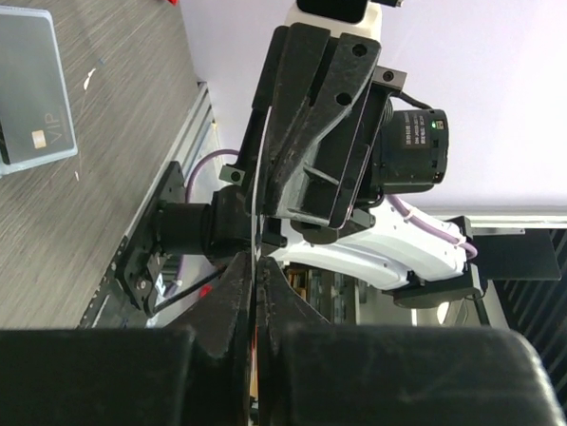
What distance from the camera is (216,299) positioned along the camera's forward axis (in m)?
0.097

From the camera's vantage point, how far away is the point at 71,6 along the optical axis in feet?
1.081

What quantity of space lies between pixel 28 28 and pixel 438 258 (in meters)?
0.426

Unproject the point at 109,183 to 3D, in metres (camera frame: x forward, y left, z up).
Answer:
(0.394, 0.172, 0.028)

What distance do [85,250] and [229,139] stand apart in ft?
1.521

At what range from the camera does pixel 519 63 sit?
2.049 ft

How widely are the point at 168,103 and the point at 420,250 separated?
0.364 m

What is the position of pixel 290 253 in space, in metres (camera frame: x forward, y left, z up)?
(0.460, -0.007, -0.045)

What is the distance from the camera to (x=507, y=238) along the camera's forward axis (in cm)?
92.4

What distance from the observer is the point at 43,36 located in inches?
9.95

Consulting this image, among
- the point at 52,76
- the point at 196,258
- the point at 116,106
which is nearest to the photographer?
the point at 52,76

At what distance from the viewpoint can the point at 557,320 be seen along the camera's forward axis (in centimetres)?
328.1

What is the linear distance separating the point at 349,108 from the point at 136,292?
326 millimetres

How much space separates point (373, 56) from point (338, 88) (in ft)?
0.090

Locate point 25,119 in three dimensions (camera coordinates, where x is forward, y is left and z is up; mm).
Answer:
(246, 162, 59)

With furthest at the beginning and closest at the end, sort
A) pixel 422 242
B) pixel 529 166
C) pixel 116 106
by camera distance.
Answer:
pixel 529 166
pixel 422 242
pixel 116 106

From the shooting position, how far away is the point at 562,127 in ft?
2.287

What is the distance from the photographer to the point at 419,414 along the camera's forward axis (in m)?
0.030

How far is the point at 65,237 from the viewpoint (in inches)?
12.75

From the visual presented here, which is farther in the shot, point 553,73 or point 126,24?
point 553,73

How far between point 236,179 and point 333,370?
215mm

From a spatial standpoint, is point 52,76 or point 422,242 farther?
point 422,242

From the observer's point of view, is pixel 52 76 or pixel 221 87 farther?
pixel 221 87
